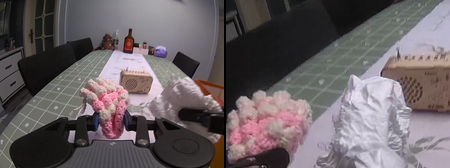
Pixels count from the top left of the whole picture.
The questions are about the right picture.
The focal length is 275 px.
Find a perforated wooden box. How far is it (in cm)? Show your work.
Pixel: (426, 87)
Edge pixels: (423, 55), (423, 109)
Size in pixels = 109 - 55 = 54 px
True size ~ 7.7 cm
Distance = focal length * true size / size in pixels = 275 * 7.7 / 54 = 39.2 cm
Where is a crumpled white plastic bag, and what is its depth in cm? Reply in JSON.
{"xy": [375, 156], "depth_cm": 11.3}
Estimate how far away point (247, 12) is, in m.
1.822
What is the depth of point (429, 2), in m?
0.935
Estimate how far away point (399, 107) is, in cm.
14.4
